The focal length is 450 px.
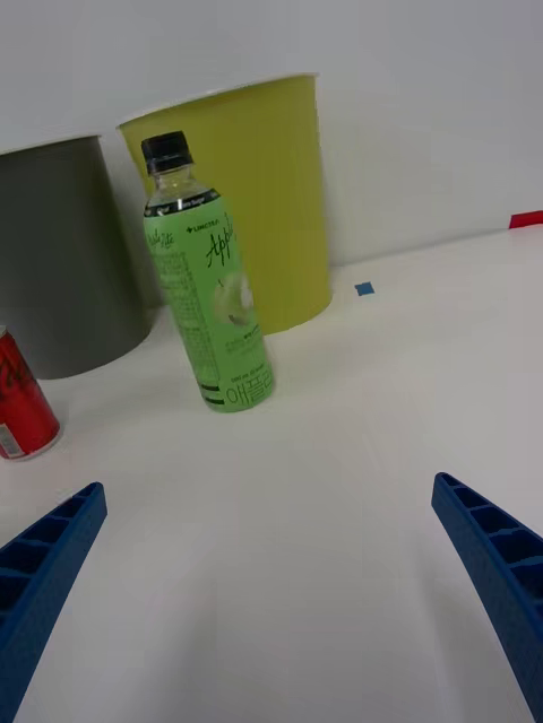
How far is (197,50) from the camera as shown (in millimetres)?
497

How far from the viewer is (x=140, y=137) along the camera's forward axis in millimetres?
393

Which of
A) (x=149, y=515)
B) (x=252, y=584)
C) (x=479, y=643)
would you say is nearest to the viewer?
(x=479, y=643)

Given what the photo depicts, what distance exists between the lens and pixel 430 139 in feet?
1.79

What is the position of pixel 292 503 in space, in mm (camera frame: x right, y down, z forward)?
(13, 84, 265)

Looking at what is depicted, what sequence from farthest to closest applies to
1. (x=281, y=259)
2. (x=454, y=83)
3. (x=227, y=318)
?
1. (x=454, y=83)
2. (x=281, y=259)
3. (x=227, y=318)

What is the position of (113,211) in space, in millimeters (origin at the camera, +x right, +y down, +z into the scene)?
(-174, -169, 493)

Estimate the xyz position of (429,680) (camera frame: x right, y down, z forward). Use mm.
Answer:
(62, 123, 170)

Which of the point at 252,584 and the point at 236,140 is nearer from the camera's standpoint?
the point at 252,584

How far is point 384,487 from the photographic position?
26.0 cm

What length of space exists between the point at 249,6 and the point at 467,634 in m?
0.59

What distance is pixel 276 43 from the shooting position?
495 millimetres

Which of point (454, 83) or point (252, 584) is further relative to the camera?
point (454, 83)

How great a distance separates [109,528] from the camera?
0.28 metres

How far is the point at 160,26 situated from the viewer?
19.14 inches

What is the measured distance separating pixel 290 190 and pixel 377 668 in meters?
0.37

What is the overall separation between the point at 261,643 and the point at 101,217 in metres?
0.43

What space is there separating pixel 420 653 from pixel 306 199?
378mm

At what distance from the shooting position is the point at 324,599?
20.8 cm

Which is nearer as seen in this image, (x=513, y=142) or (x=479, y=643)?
(x=479, y=643)

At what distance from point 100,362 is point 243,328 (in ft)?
0.80

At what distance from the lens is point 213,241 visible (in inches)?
11.71

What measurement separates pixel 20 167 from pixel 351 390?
0.35 m
